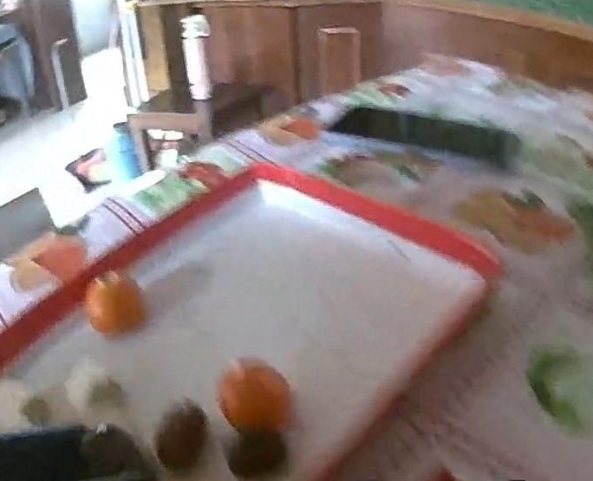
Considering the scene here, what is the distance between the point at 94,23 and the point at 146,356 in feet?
14.709

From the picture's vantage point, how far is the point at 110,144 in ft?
5.840

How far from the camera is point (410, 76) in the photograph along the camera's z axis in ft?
1.970

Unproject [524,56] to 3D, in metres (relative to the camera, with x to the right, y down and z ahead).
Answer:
(0.504, -0.461, 1.140)

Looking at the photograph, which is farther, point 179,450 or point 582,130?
point 582,130

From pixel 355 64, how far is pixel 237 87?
0.367 metres

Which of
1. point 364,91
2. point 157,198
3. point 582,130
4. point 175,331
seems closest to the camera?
point 175,331

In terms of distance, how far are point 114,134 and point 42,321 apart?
161.0cm

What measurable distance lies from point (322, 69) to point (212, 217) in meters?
1.222

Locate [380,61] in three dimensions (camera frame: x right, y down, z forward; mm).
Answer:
(210, -516, 1453)

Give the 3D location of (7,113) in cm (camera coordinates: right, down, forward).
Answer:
(-224.9, -106.0, 359.6)

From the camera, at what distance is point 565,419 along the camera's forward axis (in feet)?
0.684

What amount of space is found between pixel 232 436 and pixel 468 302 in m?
0.126

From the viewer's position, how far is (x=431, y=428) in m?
0.218

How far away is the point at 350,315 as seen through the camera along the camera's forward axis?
28.3 centimetres

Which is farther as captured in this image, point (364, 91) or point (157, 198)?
point (364, 91)

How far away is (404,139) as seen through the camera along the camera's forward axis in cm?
44.4

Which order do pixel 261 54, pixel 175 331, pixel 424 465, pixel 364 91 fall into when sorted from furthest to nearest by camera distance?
pixel 261 54 → pixel 364 91 → pixel 175 331 → pixel 424 465

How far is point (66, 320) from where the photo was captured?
30.4 centimetres

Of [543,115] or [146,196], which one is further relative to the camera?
[543,115]

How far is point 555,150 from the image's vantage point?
43.2 centimetres

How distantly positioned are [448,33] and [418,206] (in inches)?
41.66

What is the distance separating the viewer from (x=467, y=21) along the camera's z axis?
3.940 feet
